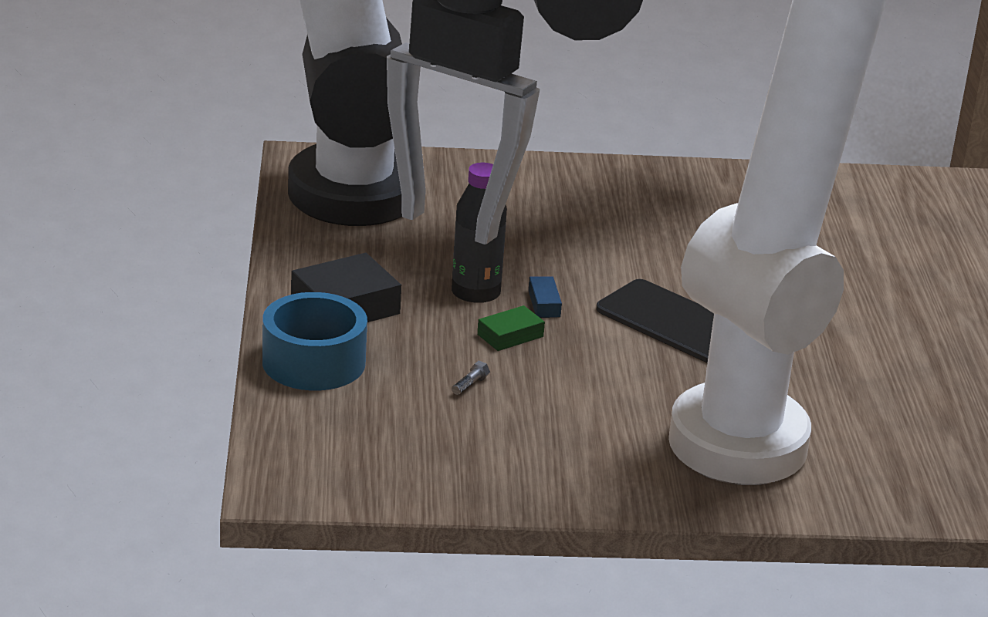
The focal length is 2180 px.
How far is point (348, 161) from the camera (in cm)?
225.2
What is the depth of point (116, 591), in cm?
312.2
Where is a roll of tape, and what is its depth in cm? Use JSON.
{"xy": [314, 341], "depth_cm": 197.2}
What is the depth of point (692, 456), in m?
1.908
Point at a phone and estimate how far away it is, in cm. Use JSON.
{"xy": [661, 316], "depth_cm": 212.7}
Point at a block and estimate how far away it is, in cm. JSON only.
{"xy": [510, 328], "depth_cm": 207.1}
